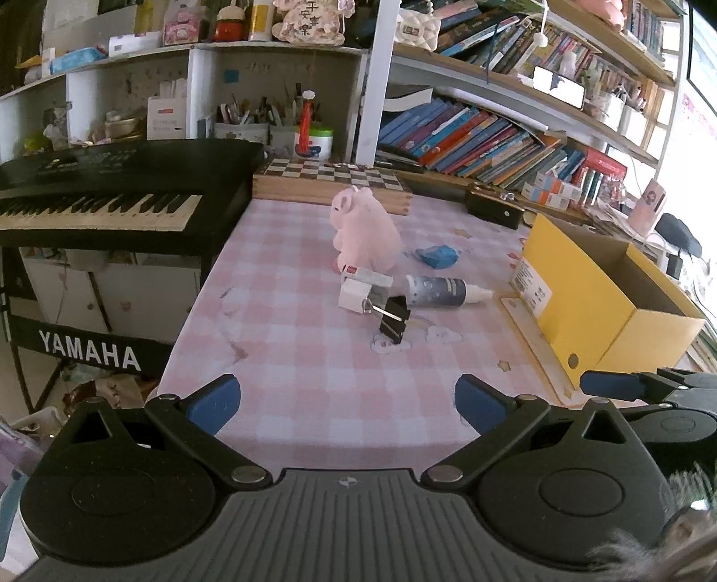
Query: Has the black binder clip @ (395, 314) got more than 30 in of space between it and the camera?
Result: No.
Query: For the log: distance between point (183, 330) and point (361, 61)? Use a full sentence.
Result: A string stretched from point (183, 330) to point (361, 61) would measure 25.9 in.
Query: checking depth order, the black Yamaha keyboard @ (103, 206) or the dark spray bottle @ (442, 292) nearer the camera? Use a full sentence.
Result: The nearer to the camera, of the black Yamaha keyboard @ (103, 206) and the dark spray bottle @ (442, 292), is the dark spray bottle.
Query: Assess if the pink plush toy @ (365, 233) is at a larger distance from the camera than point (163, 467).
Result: Yes.
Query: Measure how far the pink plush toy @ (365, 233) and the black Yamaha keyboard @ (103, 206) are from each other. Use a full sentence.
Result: Between the pink plush toy @ (365, 233) and the black Yamaha keyboard @ (103, 206), the distance is 18.2 in.
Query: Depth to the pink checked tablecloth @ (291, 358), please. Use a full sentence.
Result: The pink checked tablecloth @ (291, 358) is at a depth of 11.5 in.
